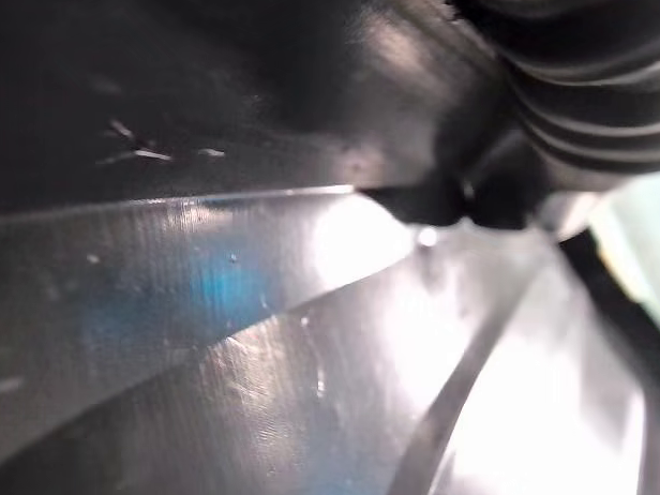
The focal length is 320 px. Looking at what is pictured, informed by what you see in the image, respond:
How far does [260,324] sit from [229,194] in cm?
2.8

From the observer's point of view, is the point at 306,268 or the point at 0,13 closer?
the point at 0,13

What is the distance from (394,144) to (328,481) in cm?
7.6

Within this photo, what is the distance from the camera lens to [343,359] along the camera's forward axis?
0.271ft

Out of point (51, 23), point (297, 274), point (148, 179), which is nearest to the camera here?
point (51, 23)

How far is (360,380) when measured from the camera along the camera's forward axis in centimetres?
8.4

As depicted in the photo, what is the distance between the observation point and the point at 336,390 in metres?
0.079

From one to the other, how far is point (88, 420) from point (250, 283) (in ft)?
0.108

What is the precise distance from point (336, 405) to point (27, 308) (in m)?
0.062

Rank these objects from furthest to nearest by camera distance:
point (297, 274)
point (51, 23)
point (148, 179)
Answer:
point (297, 274)
point (148, 179)
point (51, 23)

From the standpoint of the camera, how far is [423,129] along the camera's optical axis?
68 mm

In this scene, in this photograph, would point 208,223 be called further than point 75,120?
Yes

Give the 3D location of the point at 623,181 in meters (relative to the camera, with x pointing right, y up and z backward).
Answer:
(0.062, 0.014, -0.067)

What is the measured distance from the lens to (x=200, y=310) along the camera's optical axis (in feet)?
0.198

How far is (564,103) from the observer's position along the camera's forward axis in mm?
51

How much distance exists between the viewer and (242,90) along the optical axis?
1.94 inches

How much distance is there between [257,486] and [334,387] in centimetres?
2.6

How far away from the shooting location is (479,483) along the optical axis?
0.091 m

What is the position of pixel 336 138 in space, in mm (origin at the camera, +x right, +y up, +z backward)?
(1, 22, -67)

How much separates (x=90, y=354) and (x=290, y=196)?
0.151 feet

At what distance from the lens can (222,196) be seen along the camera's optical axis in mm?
64

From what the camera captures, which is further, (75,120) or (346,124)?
(346,124)

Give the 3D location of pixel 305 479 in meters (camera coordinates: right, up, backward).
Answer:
(-0.005, -0.048, -0.065)
